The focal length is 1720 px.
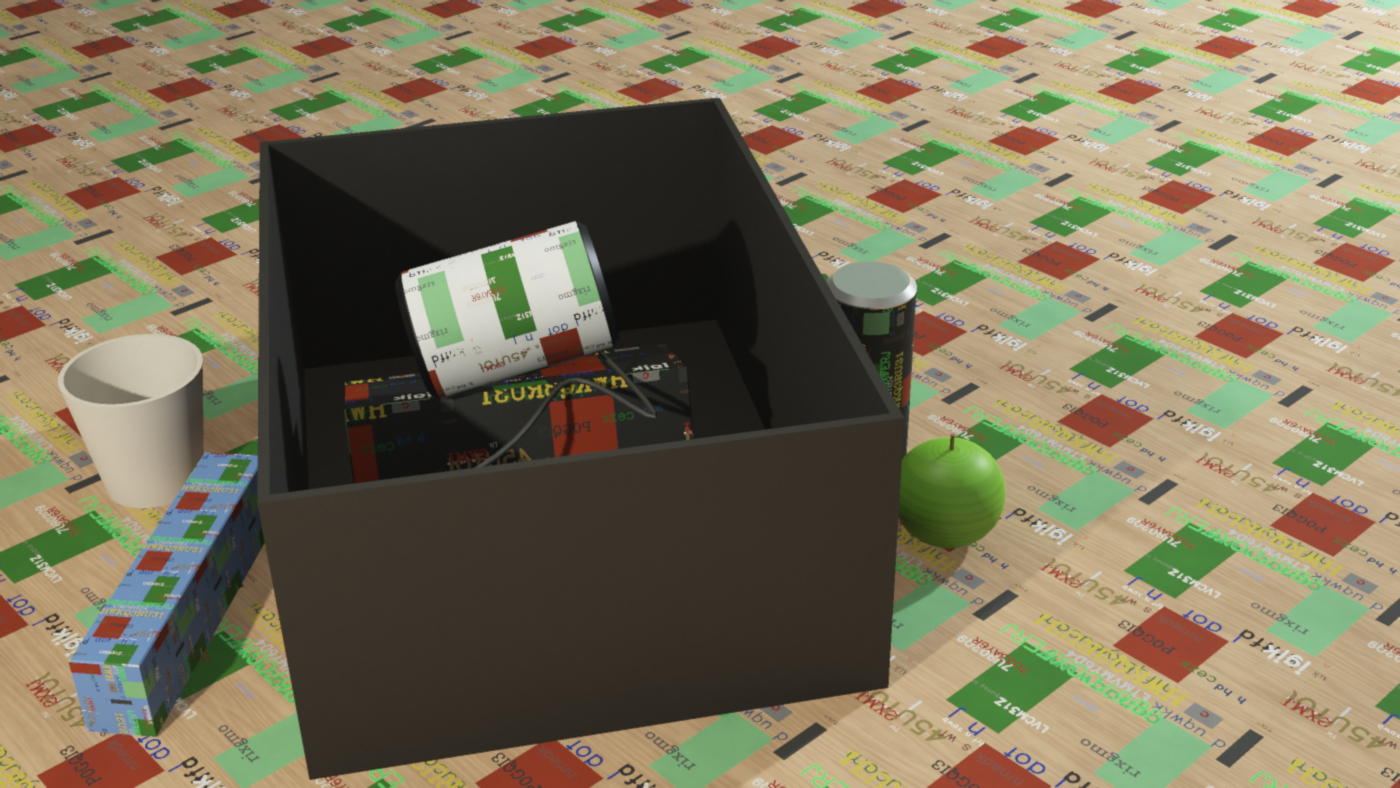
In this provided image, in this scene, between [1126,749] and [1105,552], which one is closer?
[1126,749]

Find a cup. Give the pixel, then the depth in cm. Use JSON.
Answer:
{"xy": [142, 432], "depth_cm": 101.5}

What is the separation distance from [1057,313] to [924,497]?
31.5 cm

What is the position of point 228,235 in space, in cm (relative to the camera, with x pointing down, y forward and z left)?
(-12.5, 136.1, 37.2)

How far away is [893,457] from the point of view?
2.715 feet

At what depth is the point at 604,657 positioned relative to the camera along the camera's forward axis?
855mm

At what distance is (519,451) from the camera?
3.243 feet

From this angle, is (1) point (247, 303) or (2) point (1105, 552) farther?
(1) point (247, 303)

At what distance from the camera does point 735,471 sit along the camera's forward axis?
81.2 cm

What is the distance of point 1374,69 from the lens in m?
1.61

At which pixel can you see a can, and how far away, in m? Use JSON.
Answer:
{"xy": [506, 310], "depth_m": 0.929}

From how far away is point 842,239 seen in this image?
1.34 meters

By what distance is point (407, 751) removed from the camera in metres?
0.86

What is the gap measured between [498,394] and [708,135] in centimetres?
27.4

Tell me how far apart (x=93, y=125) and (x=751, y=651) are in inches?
37.73

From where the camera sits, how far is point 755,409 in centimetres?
113.1

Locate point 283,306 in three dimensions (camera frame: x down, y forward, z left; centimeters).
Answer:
(-5.3, 104.2, 25.2)

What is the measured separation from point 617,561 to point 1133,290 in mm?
588

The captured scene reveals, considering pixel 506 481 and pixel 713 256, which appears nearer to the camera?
pixel 506 481
